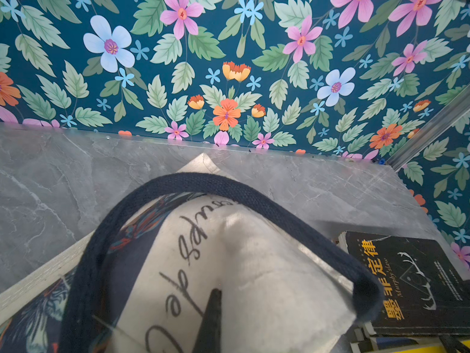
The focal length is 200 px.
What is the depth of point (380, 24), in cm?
40.1
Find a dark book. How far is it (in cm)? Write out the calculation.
Pixel: (428, 304)
Edge pixels: (418, 238), (418, 335)
Size in pixels = 335 - 238 = 97 px
True size ≈ 17.5 cm
Depth = focal length * true size / size in pixels = 200 * 17.5 / 97 = 36.1 cm
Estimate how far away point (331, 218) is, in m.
0.482
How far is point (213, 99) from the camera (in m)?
0.483
